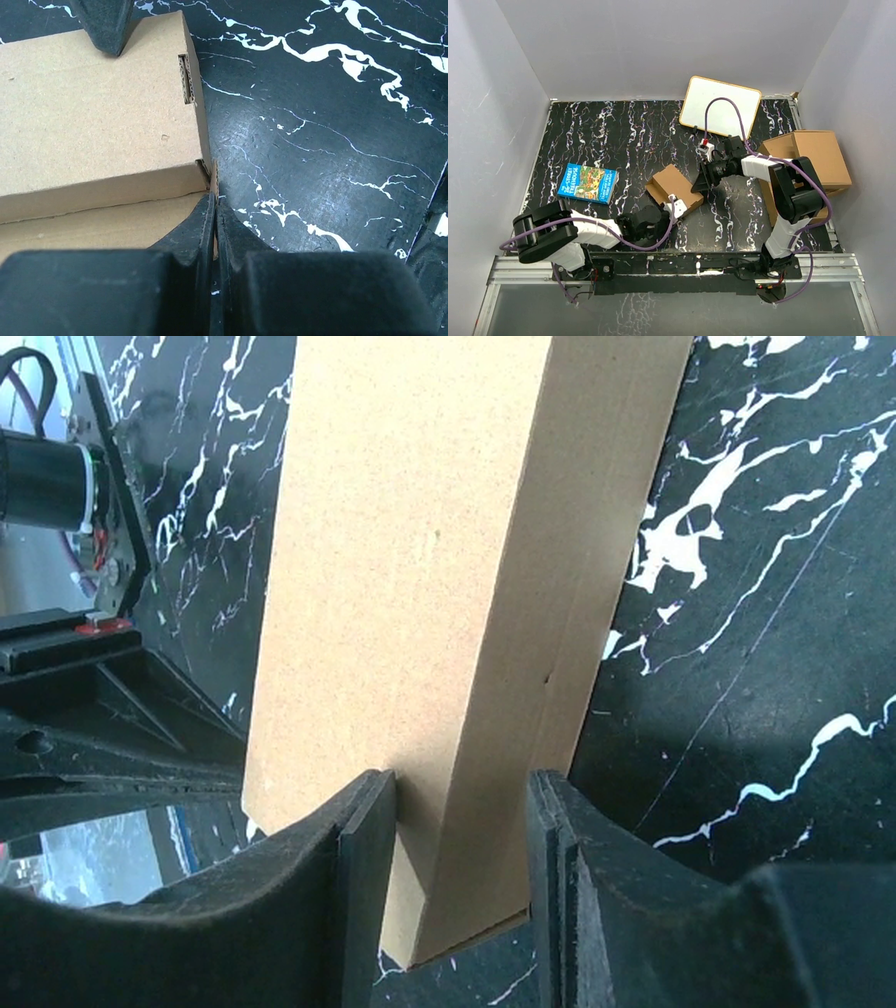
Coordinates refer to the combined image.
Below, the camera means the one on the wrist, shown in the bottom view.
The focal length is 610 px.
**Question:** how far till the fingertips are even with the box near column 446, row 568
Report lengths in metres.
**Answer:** 0.027 metres.

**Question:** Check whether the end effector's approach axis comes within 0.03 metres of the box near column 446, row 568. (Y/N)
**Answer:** N.

